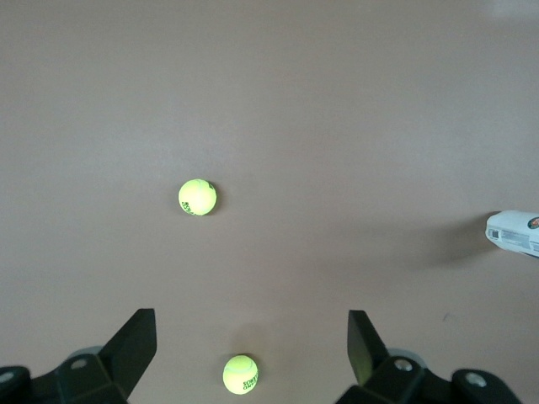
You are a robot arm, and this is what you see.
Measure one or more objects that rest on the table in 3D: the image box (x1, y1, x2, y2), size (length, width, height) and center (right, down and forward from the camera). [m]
1. yellow tennis ball: [179, 179, 216, 215], [0.062, 0.062, 0.057], [-0.131, -0.011, 0.616] m
2. yellow tennis ball: [223, 355, 259, 395], [0.063, 0.061, 0.062], [-0.055, 0.331, 0.635] m

